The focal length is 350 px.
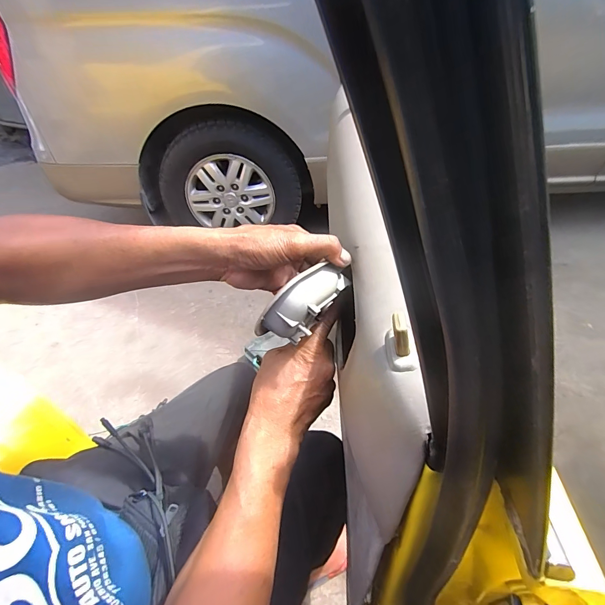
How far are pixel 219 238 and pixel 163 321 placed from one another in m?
1.256

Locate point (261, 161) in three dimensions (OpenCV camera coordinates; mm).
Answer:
(-177, -611, 1510)

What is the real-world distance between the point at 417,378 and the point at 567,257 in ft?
5.519

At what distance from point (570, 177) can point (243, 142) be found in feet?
4.711

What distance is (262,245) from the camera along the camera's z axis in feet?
1.059

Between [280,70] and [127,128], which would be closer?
[280,70]

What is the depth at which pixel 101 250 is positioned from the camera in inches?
12.45

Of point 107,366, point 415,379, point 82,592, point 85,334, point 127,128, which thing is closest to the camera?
point 415,379

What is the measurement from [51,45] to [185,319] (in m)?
1.171

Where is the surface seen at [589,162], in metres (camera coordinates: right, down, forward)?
(1.208, -0.588, 1.465)

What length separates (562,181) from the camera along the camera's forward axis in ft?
5.074

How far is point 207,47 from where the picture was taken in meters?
1.348

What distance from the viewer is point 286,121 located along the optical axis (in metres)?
1.606

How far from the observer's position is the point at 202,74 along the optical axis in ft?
4.702

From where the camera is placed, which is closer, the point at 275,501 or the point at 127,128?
the point at 275,501

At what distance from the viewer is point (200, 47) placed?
1348 millimetres

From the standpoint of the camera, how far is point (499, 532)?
223 mm

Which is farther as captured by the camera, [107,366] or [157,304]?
[157,304]

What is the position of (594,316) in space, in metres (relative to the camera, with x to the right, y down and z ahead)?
(1.130, 0.055, 1.344)

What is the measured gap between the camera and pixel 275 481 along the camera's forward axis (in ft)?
1.053

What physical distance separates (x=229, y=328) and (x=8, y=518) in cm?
119.1

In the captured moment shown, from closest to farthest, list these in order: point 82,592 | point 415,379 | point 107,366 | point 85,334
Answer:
point 415,379 < point 82,592 < point 107,366 < point 85,334

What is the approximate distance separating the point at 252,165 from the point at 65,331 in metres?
1.075
